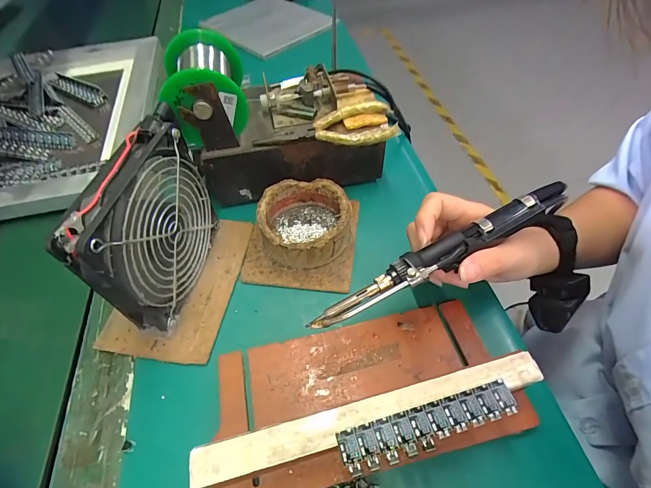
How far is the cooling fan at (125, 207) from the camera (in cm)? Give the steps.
Opposite edges: (172, 110), (53, 257)
Physical size across the view ≈ 14.8 cm
Size in pixels = sqrt((172 - 53)^2 + (257 - 110)^2) = 189 px
Focal length ≈ 340 px
Distance = focal length * physical size / size in pixels = 340 * 14.8 / 189 = 26.6 cm
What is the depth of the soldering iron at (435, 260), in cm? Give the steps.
Opposite edges: (306, 324), (566, 196)
Physical size across the view ≈ 20.5 cm
Size in pixels = sqrt((566 - 306)^2 + (324 - 196)^2) = 290 px
Distance = focal length * physical size / size in pixels = 340 * 20.5 / 290 = 24.0 cm
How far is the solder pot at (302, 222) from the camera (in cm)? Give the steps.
Opposite edges: (256, 220), (351, 220)
Physical size across the view ≈ 8.9 cm
Size in pixels = 351 - 256 = 95 px
Distance = focal length * physical size / size in pixels = 340 * 8.9 / 95 = 31.9 cm
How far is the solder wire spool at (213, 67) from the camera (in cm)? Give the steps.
Opposite edges: (200, 28), (200, 146)
Physical size across the view ≈ 10.5 cm
Size in pixels = 146 - 28 = 118 px
Distance = focal length * physical size / size in pixels = 340 * 10.5 / 118 = 30.3 cm
